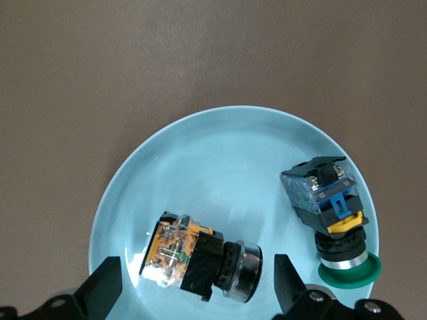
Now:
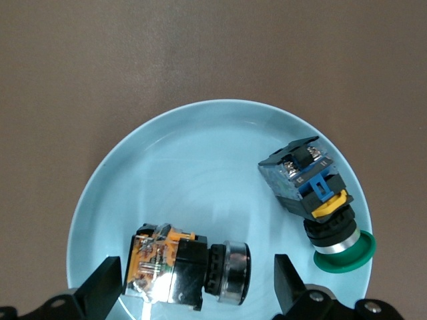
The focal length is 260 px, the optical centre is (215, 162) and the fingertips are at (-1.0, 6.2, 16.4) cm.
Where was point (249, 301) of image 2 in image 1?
[253, 300]
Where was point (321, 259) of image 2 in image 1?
[325, 272]
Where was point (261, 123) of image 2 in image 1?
[289, 133]
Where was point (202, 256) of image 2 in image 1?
[218, 251]
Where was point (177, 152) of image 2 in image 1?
[206, 149]
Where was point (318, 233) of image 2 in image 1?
[329, 247]
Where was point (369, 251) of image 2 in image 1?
[374, 273]
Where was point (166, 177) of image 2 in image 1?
[192, 171]
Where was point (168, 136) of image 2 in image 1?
[199, 133]
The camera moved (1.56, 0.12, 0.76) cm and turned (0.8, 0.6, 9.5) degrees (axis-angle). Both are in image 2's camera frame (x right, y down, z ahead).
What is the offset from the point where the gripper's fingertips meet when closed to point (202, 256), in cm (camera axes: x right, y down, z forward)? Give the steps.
Match in image 1: (218, 251)
Lens distortion: small
Corrected for the turn = (218, 251) rotated by (-0.8, -0.6, -9.5) degrees = (230, 254)
Disparity in x = 230 − 202 = 28 px
Pixels from centre = 230 − 215 = 15 px
Depth = (focal length × move right − pixels from centre × move ahead) ÷ disparity = (260 × 1.56 − 15 × 0.76) ÷ 28 = (405.6 − 11.4) ÷ 28 = 394.2 ÷ 28 = 14.1 cm
Right of the camera = (x − centre x) × depth ÷ focal length = (202 − 215) × 14.1 ÷ 260 = -0.7 cm
Down from the camera = (y − centre y) × depth ÷ focal length = (256 − 162) × 14.1 ÷ 260 = 5.1 cm
From the fingertips = (right, down, depth) − fingertips = (-0.7, 5.1, 14.1) − (-1.0, 6.2, 16.4) = (0.3, -1.1, -2.3) cm
Between the fingers? maybe
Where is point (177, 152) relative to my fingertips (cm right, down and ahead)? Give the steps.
Match in image 1: (206, 149)
Lens distortion: small
Corrected for the turn = (206, 149) rotated by (-0.8, -0.6, -9.5) degrees = (202, 155)
Disparity in x = 202 − 177 = 25 px
Pixels from centre = 202 − 215 = -13 px
Depth = (focal length × move right − pixels from centre × move ahead) ÷ disparity = (260 × 1.56 − (-13) × 0.76) ÷ 25 = (405.6 − (-9.88)) ÷ 25 = 415.48 ÷ 25 = 16.6 cm
Right of the camera = (x − centre x) × depth ÷ focal length = (177 − 215) × 16.6 ÷ 260 = -2.4 cm
Down from the camera = (y − centre y) × depth ÷ focal length = (152 − 162) × 16.6 ÷ 260 = -0.6 cm
From the fingertips = (right, down, depth) − fingertips = (-2.4, -0.6, 16.6) − (-1.0, 6.2, 16.4) = (-1.4, -6.8, 0.2) cm
Between the fingers? no
